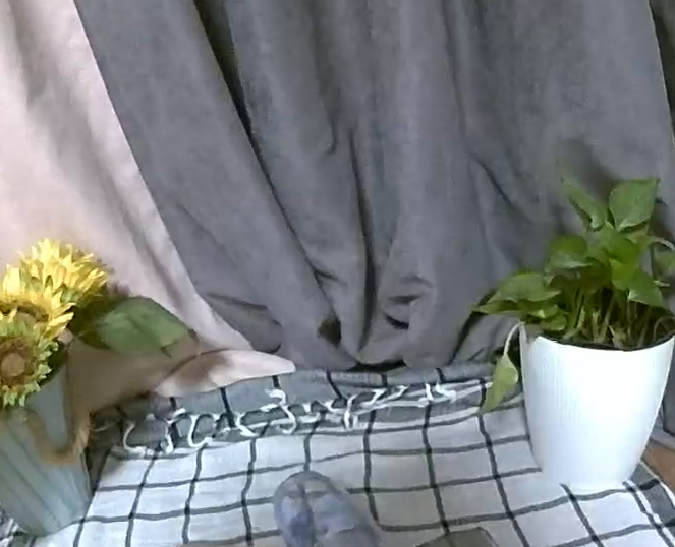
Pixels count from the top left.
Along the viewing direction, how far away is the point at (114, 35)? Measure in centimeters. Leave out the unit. 58.1
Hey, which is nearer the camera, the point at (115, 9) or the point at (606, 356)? point at (606, 356)
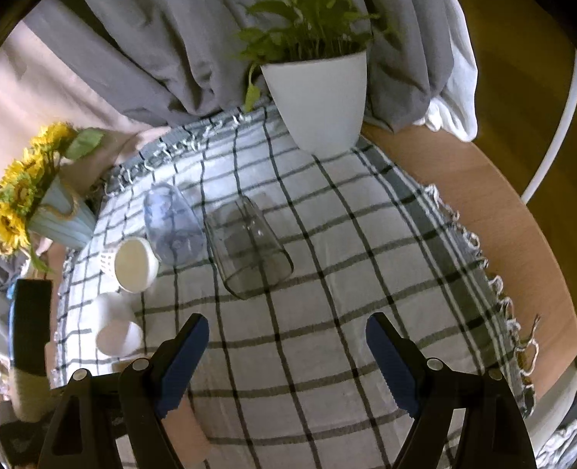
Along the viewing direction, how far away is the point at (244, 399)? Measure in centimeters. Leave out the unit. 18.6
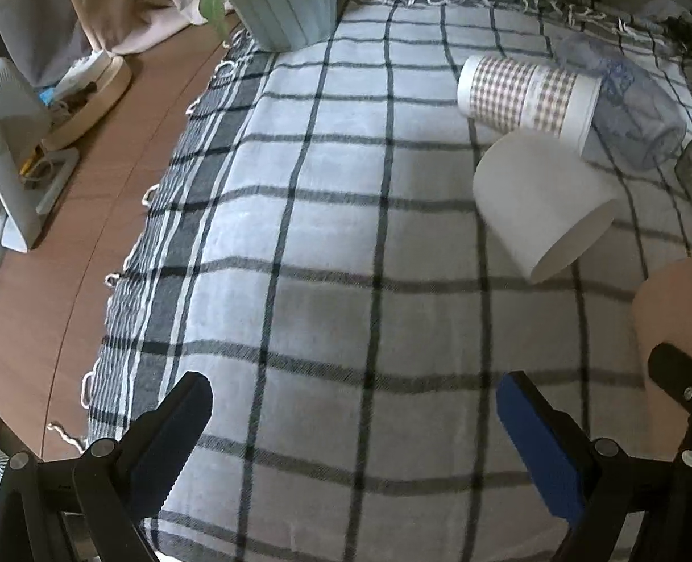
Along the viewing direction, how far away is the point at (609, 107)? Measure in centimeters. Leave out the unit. 17.9
